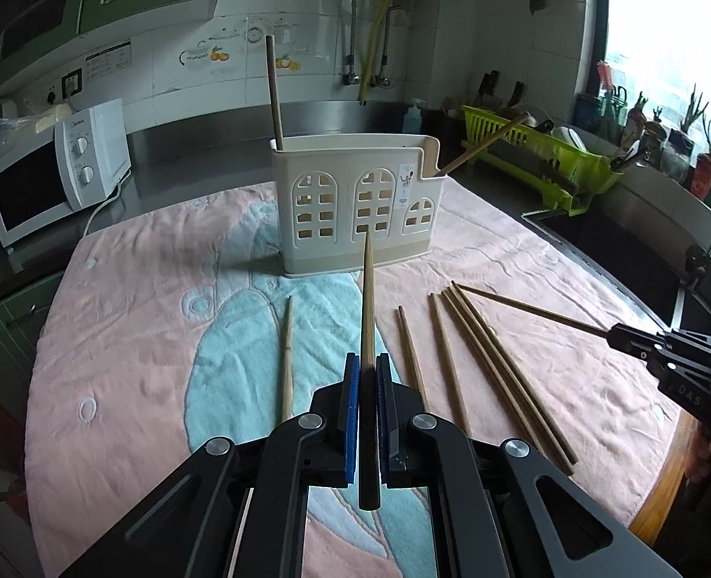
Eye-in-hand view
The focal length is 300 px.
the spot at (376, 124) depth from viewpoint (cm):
111
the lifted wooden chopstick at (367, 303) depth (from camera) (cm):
16
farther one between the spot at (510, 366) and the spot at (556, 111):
spot at (556, 111)
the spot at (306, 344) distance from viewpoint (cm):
26
